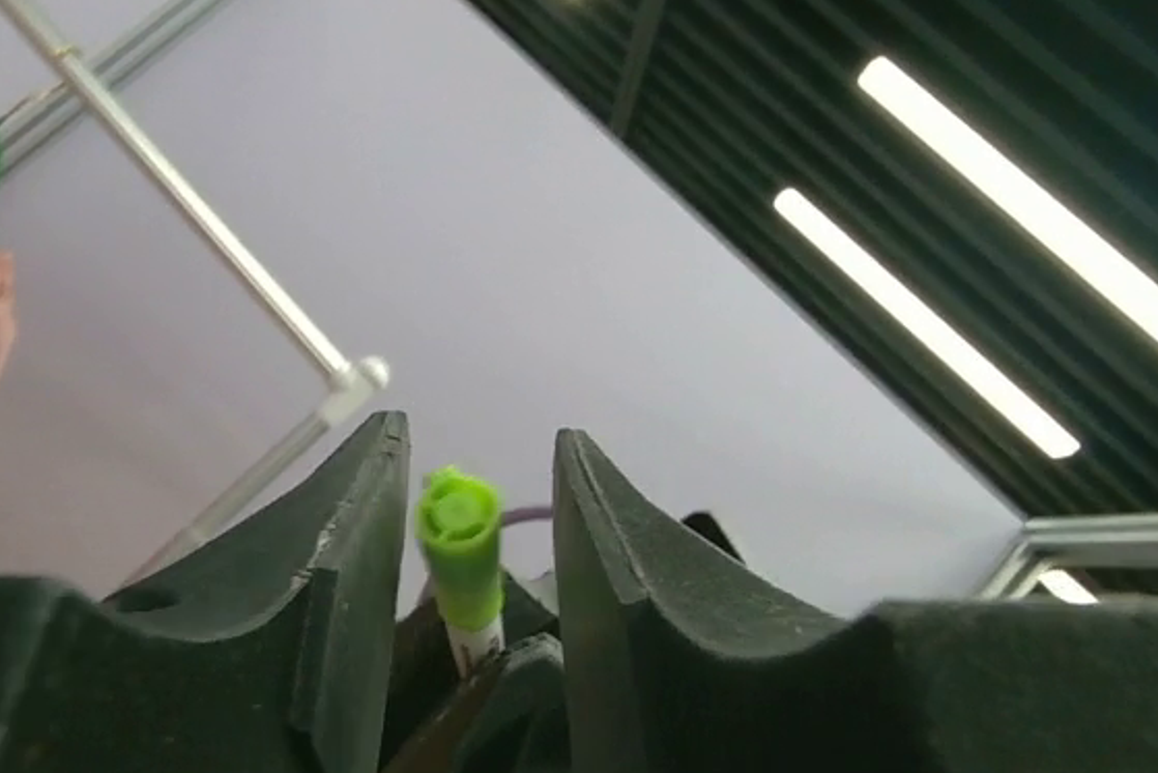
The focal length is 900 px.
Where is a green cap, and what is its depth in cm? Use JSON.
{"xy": [460, 500], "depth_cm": 12.1}
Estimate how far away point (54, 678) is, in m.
0.04
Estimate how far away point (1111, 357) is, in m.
2.17
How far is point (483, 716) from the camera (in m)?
0.16
